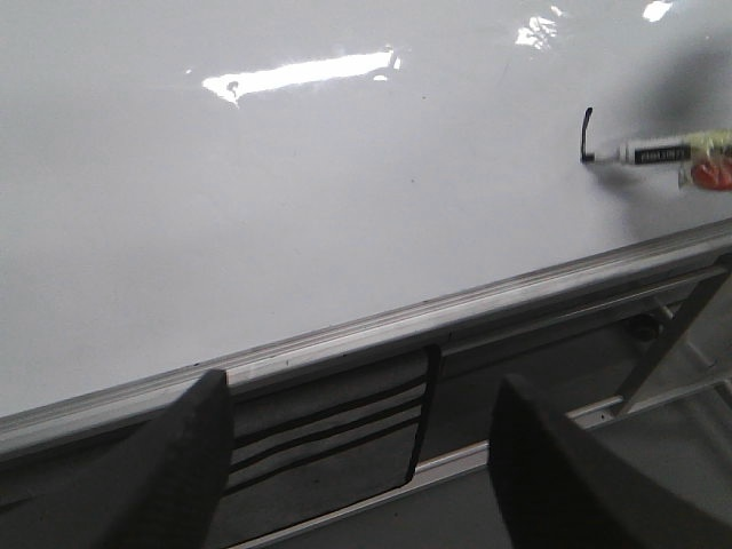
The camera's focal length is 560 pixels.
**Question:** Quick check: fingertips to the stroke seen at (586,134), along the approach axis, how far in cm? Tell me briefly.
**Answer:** About 25.0 centimeters.

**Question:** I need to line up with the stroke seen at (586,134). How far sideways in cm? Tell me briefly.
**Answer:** 13.7 centimeters to the right or so.

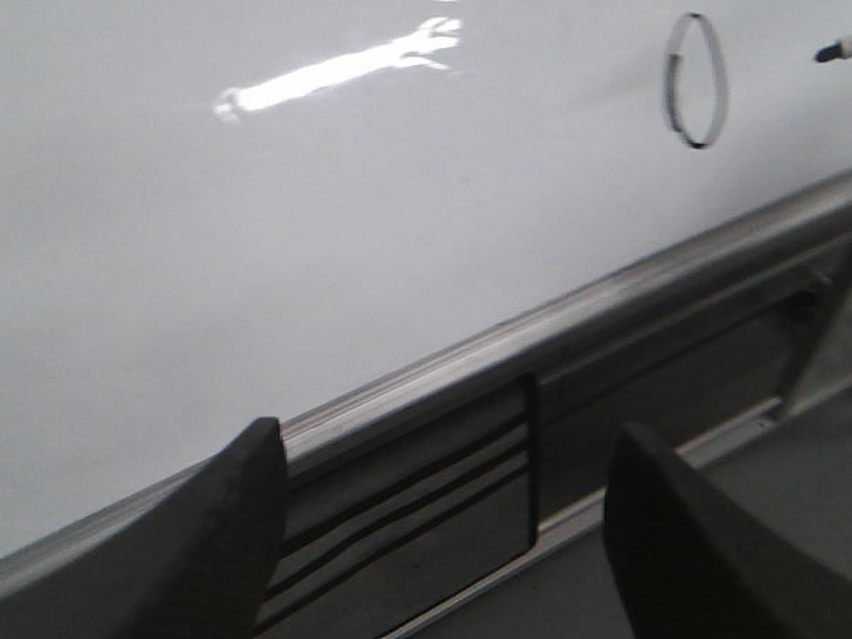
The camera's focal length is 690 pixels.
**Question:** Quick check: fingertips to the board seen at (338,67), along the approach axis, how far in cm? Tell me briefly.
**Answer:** About 20.7 centimeters.

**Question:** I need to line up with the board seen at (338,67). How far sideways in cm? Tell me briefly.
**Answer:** 4.5 centimeters to the left or so.

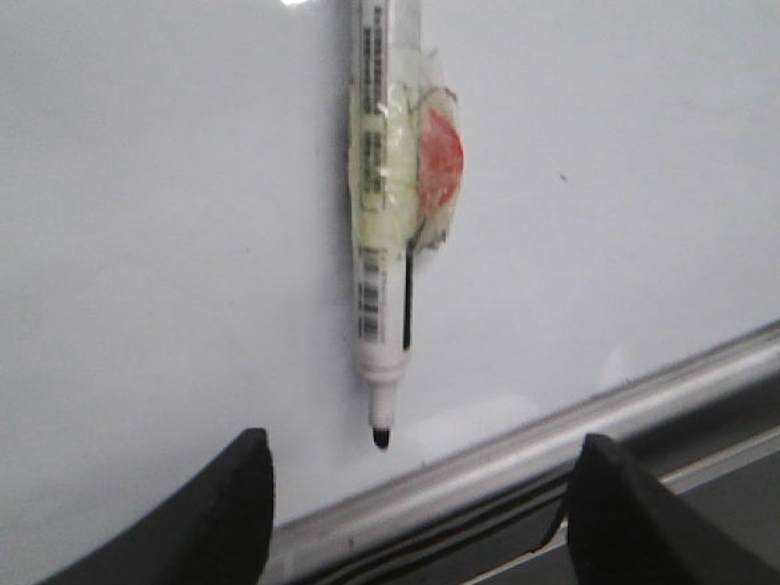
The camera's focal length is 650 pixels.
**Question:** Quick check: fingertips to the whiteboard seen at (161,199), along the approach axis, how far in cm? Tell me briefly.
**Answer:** About 5.6 centimeters.

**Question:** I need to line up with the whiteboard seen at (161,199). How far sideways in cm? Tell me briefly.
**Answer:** 6.1 centimeters to the left or so.

